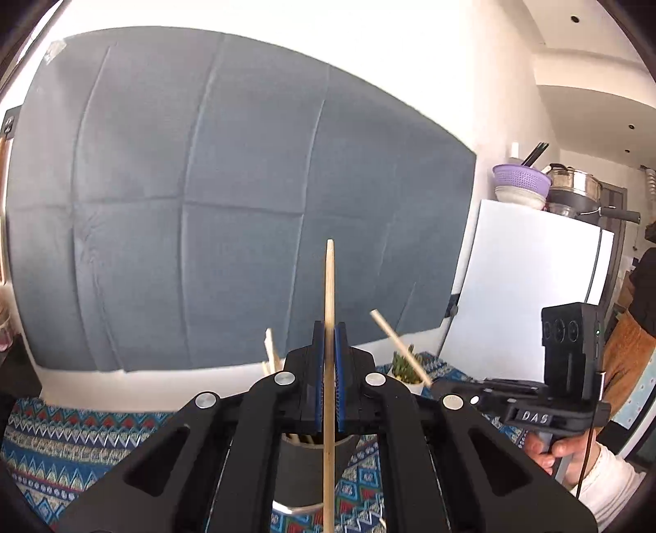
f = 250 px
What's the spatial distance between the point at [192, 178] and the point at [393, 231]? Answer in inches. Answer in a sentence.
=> Measured in 3D, the distance from the point at [192, 178] to the point at [393, 231] is 17.1 inches.
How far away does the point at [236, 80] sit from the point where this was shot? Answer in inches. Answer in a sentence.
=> The estimated depth of the point at [236, 80] from the camera is 12.0 inches.
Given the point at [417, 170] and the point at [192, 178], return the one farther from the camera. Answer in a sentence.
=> Ranking the point at [417, 170] and the point at [192, 178] by depth, the farther comes out as the point at [417, 170].
